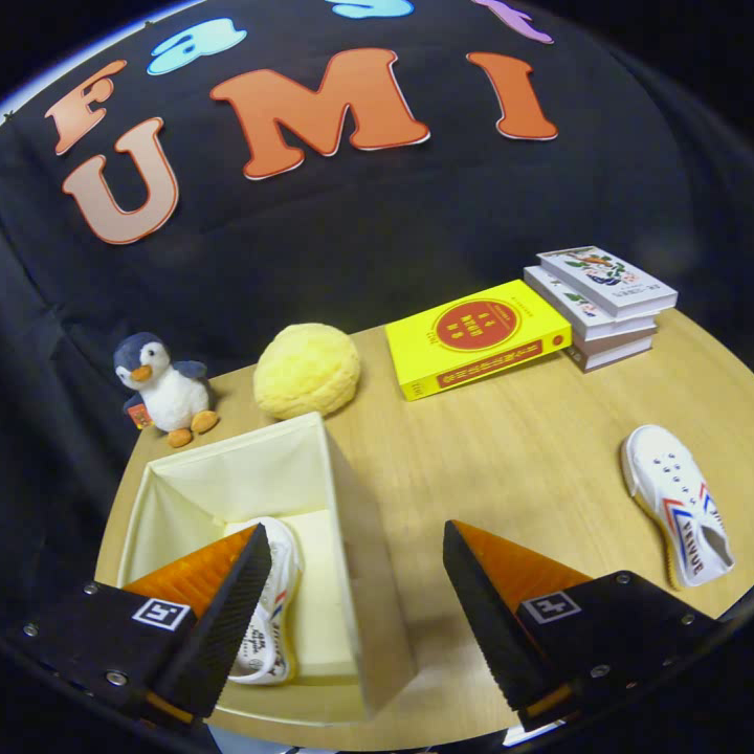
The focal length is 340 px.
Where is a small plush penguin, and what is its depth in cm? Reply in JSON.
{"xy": [163, 387], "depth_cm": 53.3}
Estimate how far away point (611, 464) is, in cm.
30.3
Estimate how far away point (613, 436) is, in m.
0.330
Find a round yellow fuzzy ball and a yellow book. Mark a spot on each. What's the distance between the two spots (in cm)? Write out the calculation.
Round yellow fuzzy ball: at (307, 369), depth ≈ 45.7 cm
Yellow book: at (475, 337), depth ≈ 47.2 cm
Gap across the image ≈ 24.6 cm
Depth gap = 47.2 - 45.7 = 1.5 cm
Distance = sqrt(gap across the image^2 + depth gap^2) = sqrt(24.6^2 + 1.5^2) = 24.6 cm
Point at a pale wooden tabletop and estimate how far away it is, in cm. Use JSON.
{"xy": [540, 450], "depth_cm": 35.8}
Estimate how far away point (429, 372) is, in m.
0.462
